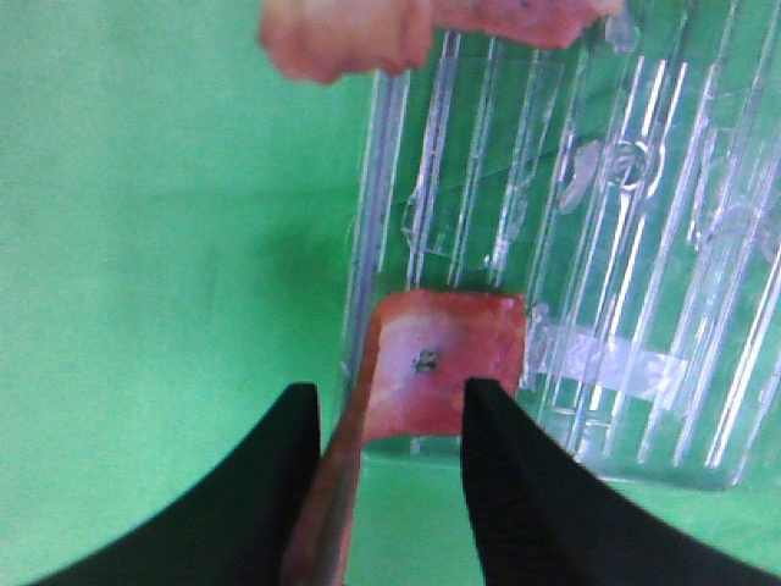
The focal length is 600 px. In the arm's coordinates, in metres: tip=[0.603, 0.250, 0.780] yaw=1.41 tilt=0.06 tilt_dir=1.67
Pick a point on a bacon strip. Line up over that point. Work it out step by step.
Bacon strip: at (446, 368)
Spot straight below the gripper: (377, 333)
Error right in the picture ≈ 0.019 m
Error up in the picture ≈ -0.011 m
Picture right, in the arm's axes = (cos(yaw), sin(yaw)) = (cos(1.41), sin(1.41)) = (0.160, 0.987)
Picture up, in the arm's axes = (-sin(yaw), cos(yaw)) = (-0.987, 0.160)
Move = error right × picture right + error up × picture up = 0.019 × (0.160, 0.987) + (-0.011) × (-0.987, 0.160) = (0.014, 0.017) m
Target = tip + move = (0.603, 0.250) + (0.014, 0.017) = (0.617, 0.267) m
Distance to move = √(0.014² + 0.017²) = 0.022 m
Lined up already (within 0.02 m)? 0.022 ≥ 0.02, so no
